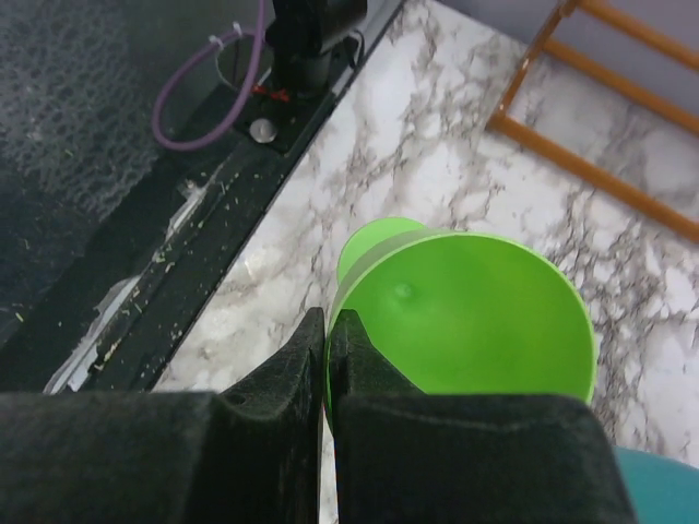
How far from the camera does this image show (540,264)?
132 mm

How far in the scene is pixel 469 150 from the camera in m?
0.52

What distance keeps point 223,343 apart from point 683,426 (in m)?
0.47

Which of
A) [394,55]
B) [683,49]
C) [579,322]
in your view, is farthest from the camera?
[394,55]

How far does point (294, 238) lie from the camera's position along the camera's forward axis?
0.44 metres

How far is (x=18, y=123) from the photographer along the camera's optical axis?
17.08 inches

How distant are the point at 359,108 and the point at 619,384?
41.6 cm

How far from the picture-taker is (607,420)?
0.42 meters

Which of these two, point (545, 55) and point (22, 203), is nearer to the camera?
point (22, 203)

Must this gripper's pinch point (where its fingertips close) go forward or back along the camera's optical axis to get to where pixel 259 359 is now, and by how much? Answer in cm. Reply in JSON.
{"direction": "forward", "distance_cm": 24.2}

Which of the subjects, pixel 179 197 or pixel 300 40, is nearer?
pixel 300 40

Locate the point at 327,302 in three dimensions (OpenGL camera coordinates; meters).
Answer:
(-0.024, -0.038, -0.420)

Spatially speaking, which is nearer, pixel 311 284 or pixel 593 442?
pixel 593 442

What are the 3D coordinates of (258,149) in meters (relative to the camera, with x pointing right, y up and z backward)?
(-0.102, 0.126, -0.470)

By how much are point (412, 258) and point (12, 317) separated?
37.5 centimetres

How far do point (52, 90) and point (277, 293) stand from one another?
0.33m

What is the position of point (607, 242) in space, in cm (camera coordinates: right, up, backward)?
(30.1, 2.5, -50.0)

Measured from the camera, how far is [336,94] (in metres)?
0.51

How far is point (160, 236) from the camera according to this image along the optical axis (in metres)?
0.42

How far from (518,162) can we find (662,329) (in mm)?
247

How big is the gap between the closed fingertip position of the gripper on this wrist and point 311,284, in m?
0.28

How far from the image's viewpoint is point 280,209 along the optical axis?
44.9 cm

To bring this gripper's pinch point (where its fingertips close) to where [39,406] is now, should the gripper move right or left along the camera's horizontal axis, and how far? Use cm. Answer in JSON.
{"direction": "left", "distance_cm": 1.8}

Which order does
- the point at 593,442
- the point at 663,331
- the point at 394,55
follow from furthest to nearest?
the point at 394,55
the point at 663,331
the point at 593,442

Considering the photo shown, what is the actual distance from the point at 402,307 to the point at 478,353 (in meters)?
0.04

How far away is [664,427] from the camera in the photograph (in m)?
0.43

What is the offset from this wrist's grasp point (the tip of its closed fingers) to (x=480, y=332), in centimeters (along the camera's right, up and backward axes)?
(5.9, -0.9, -2.4)
